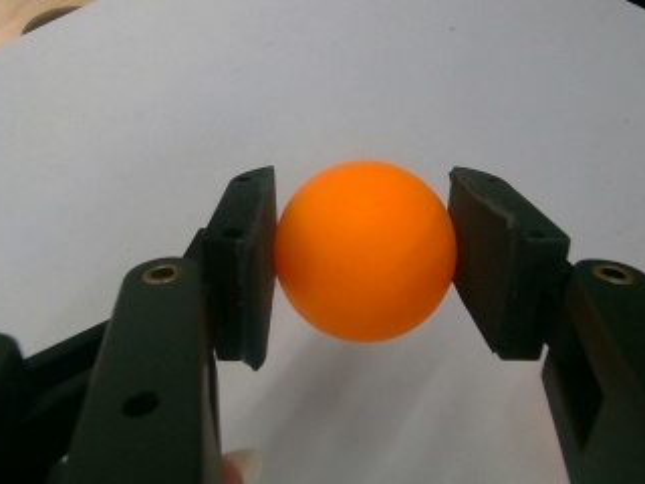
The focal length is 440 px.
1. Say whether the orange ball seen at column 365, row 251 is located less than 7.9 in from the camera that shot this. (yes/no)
yes
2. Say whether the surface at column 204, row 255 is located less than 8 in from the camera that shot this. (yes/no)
yes
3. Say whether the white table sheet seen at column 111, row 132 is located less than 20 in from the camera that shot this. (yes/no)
yes
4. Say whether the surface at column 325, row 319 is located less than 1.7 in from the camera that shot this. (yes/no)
no
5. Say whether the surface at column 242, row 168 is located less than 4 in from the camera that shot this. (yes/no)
no
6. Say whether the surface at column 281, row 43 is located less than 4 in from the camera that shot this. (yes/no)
no
